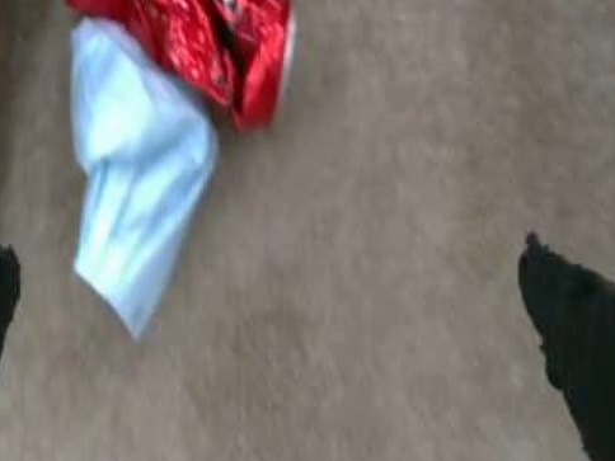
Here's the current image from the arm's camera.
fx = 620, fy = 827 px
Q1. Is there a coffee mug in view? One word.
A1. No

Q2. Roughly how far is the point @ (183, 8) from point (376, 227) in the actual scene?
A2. Approx. 13.0cm.

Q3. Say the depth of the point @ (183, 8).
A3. Approx. 30.8cm.

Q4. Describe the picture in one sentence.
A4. A blurry view of a brown-grey carpet-like surface with a crumpled shiny red item and a pale blue crumpled piece at the upper left, and dark gripper parts at the left and right edges.

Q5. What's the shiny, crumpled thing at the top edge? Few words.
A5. Crumpled red metallic item, maybe a can or wrapper

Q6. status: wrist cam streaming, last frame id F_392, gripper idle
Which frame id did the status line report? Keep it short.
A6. F_392

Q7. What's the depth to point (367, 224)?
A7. Approx. 33.6cm.

